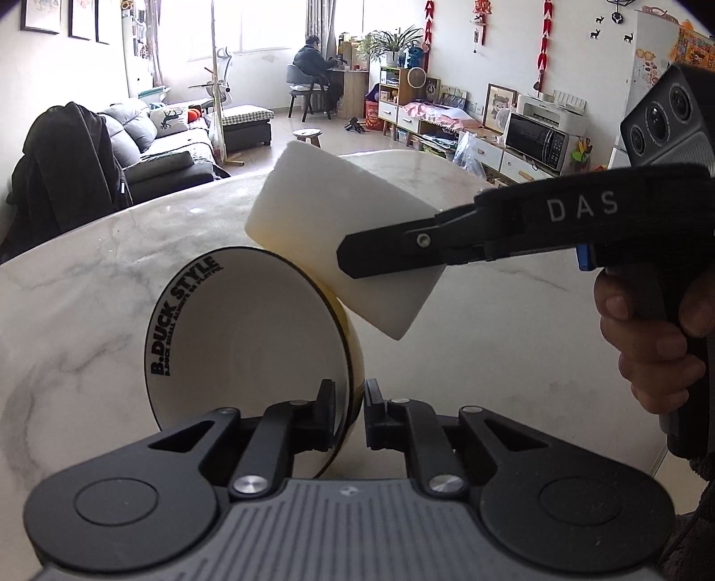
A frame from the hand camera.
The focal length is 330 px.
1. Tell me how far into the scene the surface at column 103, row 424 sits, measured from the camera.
Around 0.174 meters.
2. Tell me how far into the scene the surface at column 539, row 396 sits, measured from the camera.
Around 0.202 meters.
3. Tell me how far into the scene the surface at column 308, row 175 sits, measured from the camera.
Around 0.132 meters.
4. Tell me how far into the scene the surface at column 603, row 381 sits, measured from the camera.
Around 0.207 meters.
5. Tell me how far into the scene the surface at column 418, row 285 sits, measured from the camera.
Around 0.130 meters.
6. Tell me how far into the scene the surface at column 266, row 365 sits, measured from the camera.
Around 0.157 meters.
